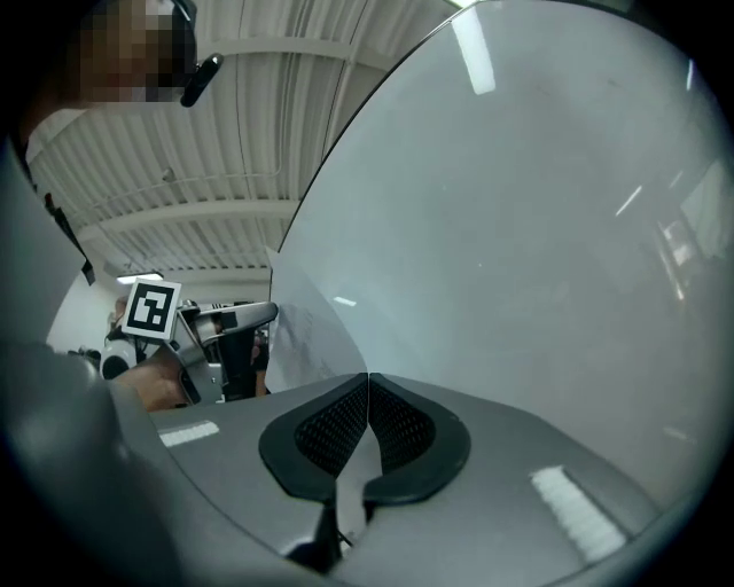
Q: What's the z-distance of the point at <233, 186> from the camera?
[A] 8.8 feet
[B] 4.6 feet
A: B
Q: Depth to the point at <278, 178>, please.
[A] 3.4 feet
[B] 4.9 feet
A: B
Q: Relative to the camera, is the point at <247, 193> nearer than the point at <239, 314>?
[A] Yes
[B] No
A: B
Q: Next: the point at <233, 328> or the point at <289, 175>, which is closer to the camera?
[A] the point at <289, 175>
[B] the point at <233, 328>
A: B
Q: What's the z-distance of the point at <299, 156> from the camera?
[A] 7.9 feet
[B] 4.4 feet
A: B
